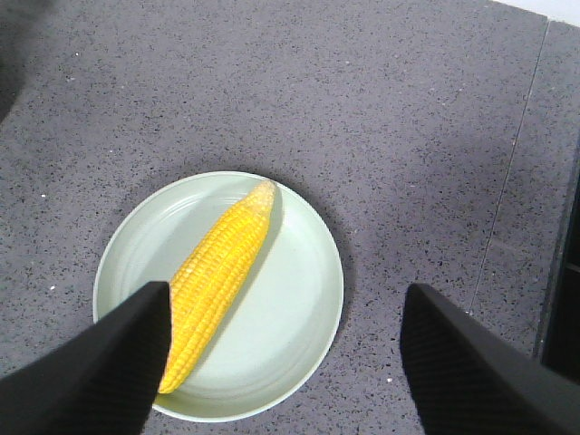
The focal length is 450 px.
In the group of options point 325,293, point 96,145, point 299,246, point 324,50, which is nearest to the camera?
point 325,293

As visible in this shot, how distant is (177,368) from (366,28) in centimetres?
38.5

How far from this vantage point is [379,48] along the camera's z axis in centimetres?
47.3

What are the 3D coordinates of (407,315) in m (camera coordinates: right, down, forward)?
(0.030, 0.028, 0.114)

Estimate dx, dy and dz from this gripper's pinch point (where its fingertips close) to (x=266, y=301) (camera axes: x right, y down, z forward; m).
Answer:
(-0.017, 0.047, 0.236)

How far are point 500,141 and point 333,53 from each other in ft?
0.618

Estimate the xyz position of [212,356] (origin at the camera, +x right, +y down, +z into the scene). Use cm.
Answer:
(-5.7, 11.5, 34.0)

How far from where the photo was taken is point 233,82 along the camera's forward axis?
18.17 inches

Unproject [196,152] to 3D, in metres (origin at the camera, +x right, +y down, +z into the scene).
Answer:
(-0.088, -0.050, 0.427)

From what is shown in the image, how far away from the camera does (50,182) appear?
0.419 m

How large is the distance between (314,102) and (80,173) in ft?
0.768

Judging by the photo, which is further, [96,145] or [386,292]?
[96,145]

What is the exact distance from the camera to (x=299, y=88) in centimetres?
45.5

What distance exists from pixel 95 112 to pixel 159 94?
65mm

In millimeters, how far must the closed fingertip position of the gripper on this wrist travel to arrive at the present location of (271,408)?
242

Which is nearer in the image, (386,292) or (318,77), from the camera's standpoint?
(386,292)

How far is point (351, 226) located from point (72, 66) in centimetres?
34.1

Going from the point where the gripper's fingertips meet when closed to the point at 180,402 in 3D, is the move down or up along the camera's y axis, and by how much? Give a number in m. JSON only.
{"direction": "down", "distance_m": 0.110}

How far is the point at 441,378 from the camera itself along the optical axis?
0.094m

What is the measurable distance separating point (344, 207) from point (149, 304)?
0.310 metres

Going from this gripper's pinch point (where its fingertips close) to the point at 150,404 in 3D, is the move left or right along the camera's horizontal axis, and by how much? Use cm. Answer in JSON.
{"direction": "left", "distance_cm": 3.2}

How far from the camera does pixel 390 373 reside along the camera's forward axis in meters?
0.339

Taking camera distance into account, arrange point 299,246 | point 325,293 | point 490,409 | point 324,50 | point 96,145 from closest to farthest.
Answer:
point 490,409
point 325,293
point 299,246
point 96,145
point 324,50

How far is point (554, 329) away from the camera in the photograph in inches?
14.10

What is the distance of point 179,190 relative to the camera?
0.387 m

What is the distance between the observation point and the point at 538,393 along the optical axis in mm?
70

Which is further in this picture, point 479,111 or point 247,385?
point 479,111
